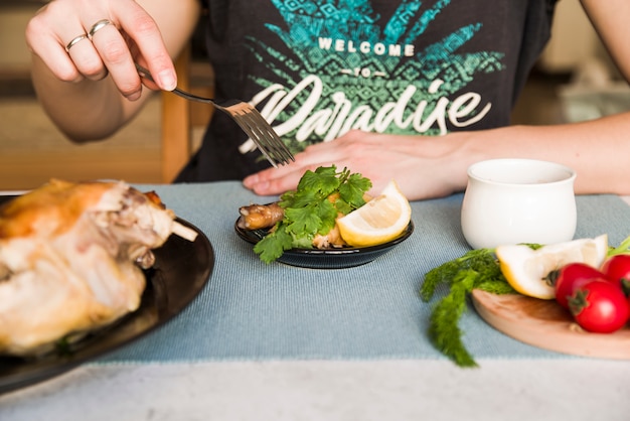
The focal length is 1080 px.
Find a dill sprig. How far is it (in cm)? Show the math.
Pixel: (458, 296)
Edge pixels: (440, 351), (479, 249)
Apparent size = √((479 - 440)² + (351 - 249)²) = 109 px
True size ≈ 7.2 cm
Depth = focal length · true size / apparent size = 1080 · 7.2 / 109 = 71.3 cm
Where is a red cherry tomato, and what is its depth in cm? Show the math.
Pixel: (600, 306)
Edge pixels: (571, 297), (628, 316)
Apparent size = √((628 - 571)² + (316 - 297)²) = 60 px
True size ≈ 3.6 cm
Depth = focal length · true size / apparent size = 1080 · 3.6 / 60 = 64.8 cm
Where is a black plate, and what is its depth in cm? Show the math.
Pixel: (327, 254)
Edge pixels: (239, 236), (402, 242)
Apparent size = √((402 - 239)² + (242 - 236)²) = 163 px
True size ≈ 11.4 cm
Depth = focal length · true size / apparent size = 1080 · 11.4 / 163 = 75.5 cm
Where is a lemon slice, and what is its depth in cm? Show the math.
Pixel: (546, 261)
Edge pixels: (503, 274), (607, 247)
Apparent size = √((607 - 503)² + (274 - 247)²) = 107 px
True size ≈ 7.0 cm
Depth = focal length · true size / apparent size = 1080 · 7.0 / 107 = 70.7 cm
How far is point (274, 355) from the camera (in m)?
0.656
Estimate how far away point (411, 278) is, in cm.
76.0
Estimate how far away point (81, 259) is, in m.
0.630
